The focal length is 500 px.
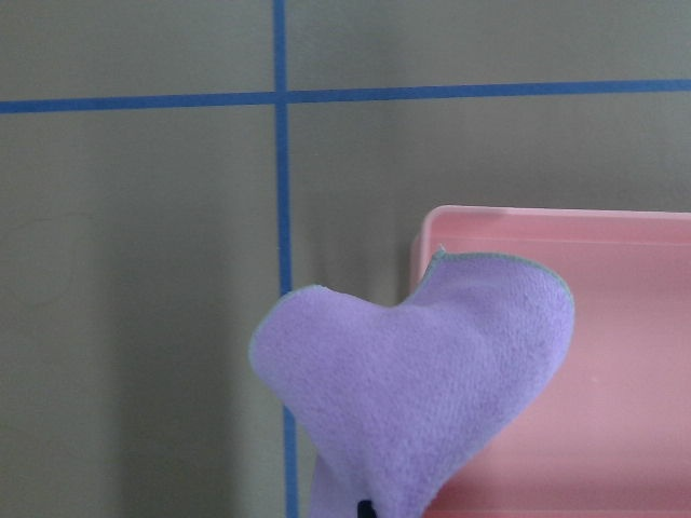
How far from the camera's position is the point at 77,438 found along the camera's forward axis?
397 mm

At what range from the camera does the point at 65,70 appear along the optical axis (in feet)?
1.335

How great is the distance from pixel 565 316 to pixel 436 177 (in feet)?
0.753

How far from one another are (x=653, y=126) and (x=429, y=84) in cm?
19.3

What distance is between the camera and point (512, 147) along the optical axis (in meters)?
0.415

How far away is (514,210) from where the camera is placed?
0.344 meters

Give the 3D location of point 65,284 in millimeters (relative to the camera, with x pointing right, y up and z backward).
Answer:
(-226, -22, -401)

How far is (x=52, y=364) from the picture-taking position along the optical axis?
39.8 centimetres

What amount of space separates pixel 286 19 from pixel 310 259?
20.0 cm

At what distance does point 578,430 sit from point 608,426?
0.082 ft

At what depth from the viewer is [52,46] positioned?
1.337 ft

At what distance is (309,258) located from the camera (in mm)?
407

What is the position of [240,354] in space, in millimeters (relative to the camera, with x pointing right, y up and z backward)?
(-86, -79, -403)

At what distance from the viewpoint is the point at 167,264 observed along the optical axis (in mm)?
404

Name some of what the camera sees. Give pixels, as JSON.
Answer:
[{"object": "cloth", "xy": [432, 368]}]
